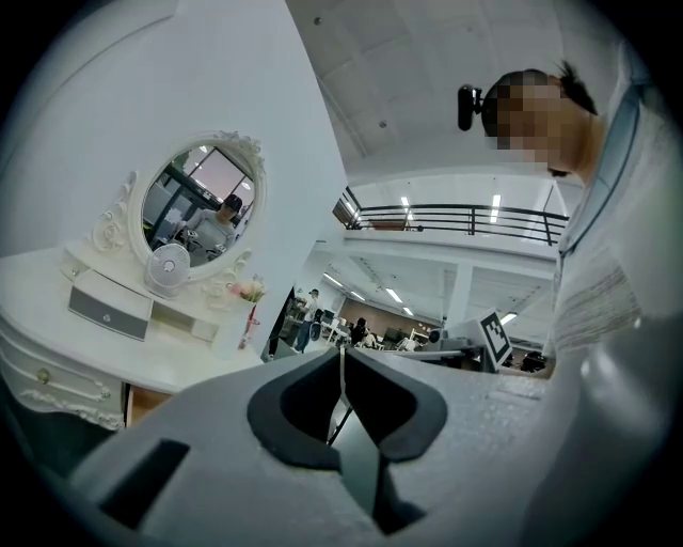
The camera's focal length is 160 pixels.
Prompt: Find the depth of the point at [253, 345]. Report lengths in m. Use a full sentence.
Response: The distance between the lens and the point at [253, 345] is 0.77 meters.

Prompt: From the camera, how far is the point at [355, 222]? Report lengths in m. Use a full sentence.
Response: The camera is separated from the point at [355, 222] by 4.02 meters.

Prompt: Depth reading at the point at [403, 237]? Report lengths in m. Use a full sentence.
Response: The point at [403, 237] has a depth from the camera of 2.83 meters.

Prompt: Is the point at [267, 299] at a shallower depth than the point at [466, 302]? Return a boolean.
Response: True

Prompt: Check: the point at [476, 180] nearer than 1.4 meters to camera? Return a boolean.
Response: False

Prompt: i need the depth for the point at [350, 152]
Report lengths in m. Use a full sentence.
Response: Along the camera's viewing axis, the point at [350, 152] is 4.76 meters out.

